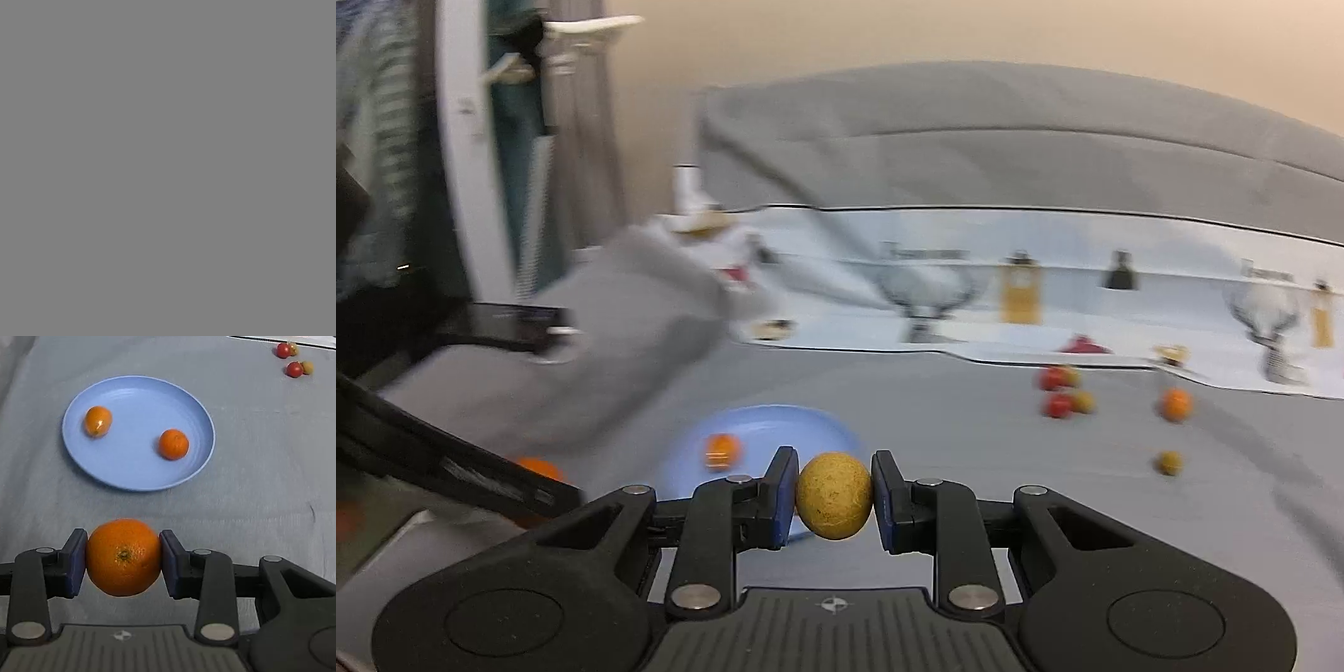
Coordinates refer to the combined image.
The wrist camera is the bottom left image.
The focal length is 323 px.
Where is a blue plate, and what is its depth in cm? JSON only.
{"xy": [135, 472], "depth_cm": 38.5}
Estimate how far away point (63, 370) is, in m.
0.50
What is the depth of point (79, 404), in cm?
43.2
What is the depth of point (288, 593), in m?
0.07
